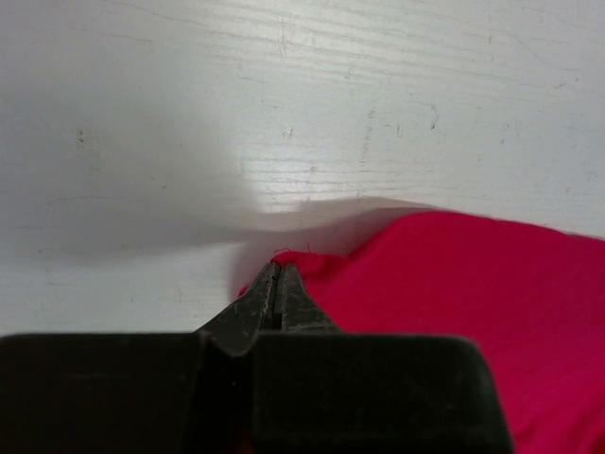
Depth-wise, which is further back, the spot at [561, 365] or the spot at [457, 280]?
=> Of the spot at [561, 365] and the spot at [457, 280], the camera is farther from the spot at [561, 365].
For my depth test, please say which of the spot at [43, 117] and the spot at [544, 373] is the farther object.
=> Of the spot at [43, 117] and the spot at [544, 373], the one with the larger depth is the spot at [544, 373].
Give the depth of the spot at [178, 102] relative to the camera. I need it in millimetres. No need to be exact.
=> The z-distance from the camera to the spot at [178, 102] is 131 millimeters.
